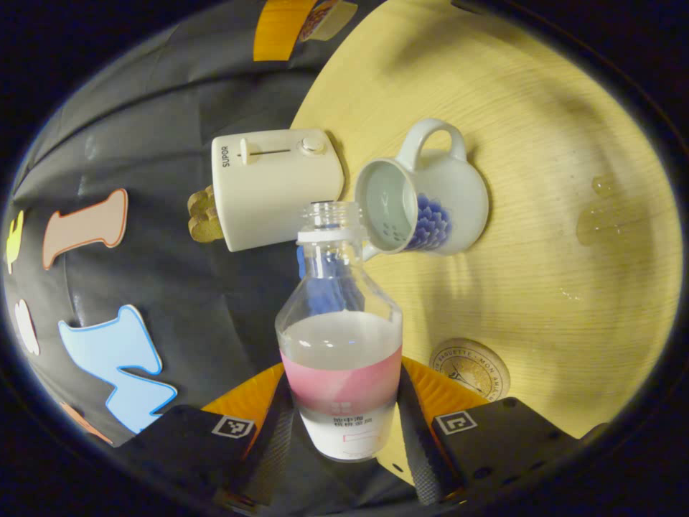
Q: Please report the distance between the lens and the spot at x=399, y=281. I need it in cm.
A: The depth is 25.5 cm.
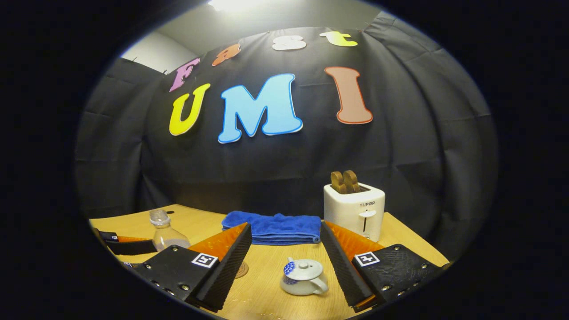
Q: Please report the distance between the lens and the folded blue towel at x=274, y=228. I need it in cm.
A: The depth is 39.9 cm.
